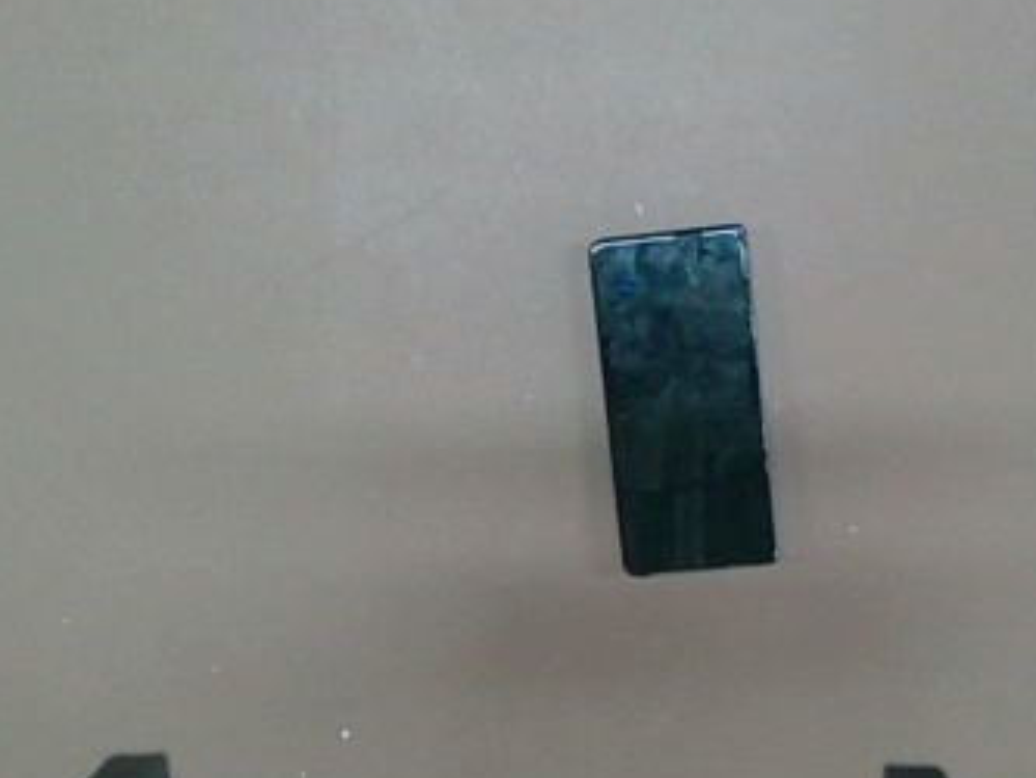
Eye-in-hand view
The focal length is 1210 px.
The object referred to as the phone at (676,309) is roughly 155 millimetres long.
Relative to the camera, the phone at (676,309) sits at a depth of 548 millimetres.
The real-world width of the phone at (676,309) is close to 70 millimetres.
